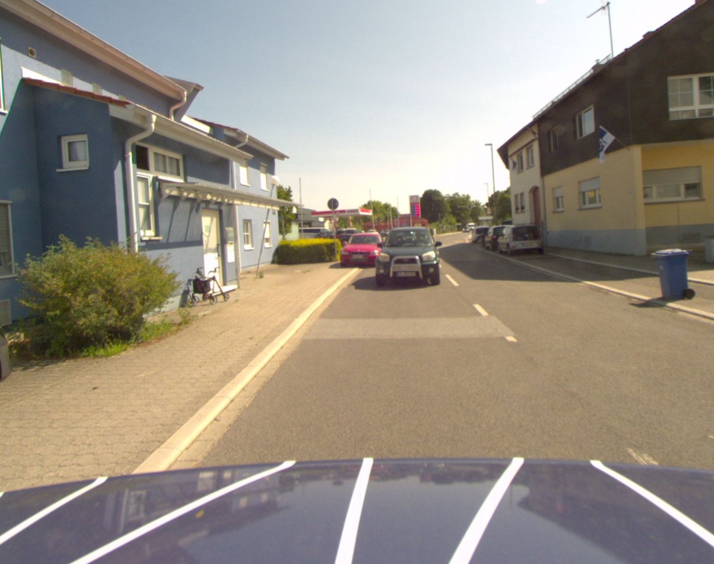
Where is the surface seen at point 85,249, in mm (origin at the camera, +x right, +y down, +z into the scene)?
(-4011, -494, 6638)

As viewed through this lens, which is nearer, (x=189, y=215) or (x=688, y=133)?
(x=189, y=215)

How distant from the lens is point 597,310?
856cm

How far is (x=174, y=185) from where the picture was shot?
996 cm

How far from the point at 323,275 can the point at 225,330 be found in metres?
8.90

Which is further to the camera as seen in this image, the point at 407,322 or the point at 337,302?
the point at 337,302

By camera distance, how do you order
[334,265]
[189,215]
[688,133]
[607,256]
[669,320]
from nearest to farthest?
1. [669,320]
2. [189,215]
3. [688,133]
4. [607,256]
5. [334,265]

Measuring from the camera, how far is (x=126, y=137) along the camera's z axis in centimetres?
814

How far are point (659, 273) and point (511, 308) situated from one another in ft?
9.39

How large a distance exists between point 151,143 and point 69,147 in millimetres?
1437

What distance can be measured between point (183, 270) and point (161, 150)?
266 cm

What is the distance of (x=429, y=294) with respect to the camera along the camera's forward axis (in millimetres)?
11474

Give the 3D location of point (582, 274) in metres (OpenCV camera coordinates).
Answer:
(7.00, -0.24, 13.63)

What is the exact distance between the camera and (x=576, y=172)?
68.0 ft

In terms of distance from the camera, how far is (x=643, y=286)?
10682 mm

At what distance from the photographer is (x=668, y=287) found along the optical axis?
8.31 metres

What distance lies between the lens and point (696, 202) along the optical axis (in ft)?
55.5

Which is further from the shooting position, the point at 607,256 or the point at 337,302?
the point at 607,256

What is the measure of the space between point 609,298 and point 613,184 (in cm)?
986

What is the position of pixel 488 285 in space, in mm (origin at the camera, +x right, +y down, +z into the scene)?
(3790, 56, 12761)

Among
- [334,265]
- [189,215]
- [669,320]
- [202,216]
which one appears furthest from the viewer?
[334,265]

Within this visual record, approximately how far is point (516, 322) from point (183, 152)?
810cm

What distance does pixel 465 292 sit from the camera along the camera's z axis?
37.8ft
